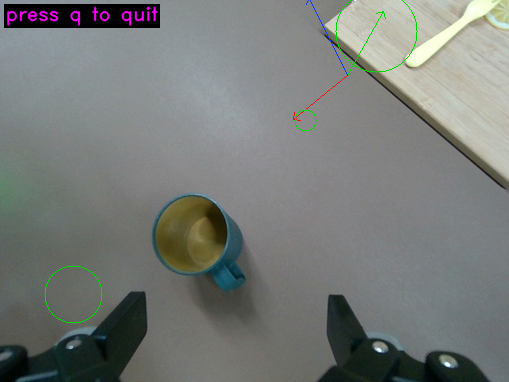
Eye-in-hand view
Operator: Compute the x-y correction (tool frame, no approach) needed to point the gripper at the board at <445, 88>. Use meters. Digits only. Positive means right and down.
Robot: [0.258, -0.180]
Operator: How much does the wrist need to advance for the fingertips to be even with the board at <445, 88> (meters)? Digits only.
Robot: 0.254
